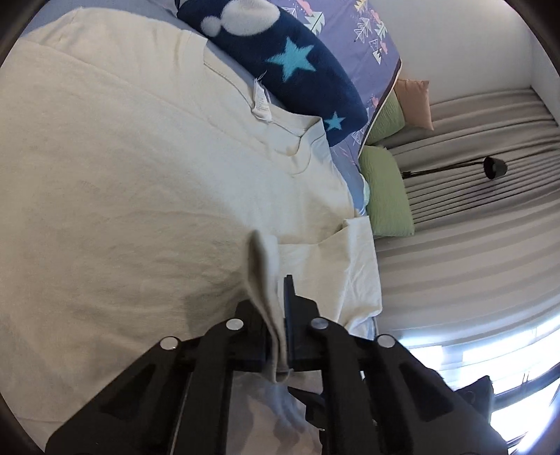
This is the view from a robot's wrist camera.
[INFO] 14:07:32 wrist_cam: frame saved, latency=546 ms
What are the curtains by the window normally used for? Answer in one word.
Shading
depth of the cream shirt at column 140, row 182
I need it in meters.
Along the camera's viewing axis, the cream shirt at column 140, row 182 is 0.083 m out.
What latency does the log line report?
The log line reports a latency of 546 ms.
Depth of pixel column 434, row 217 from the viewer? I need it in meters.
The range from the camera to pixel column 434, row 217 is 1.021 m.
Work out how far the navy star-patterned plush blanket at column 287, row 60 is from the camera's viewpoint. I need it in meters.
The scene depth at the navy star-patterned plush blanket at column 287, row 60 is 0.189 m.
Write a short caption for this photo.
Gripper over a cream garment
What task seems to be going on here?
The gripper seems to be handling or folding a cream garment laid out flat.
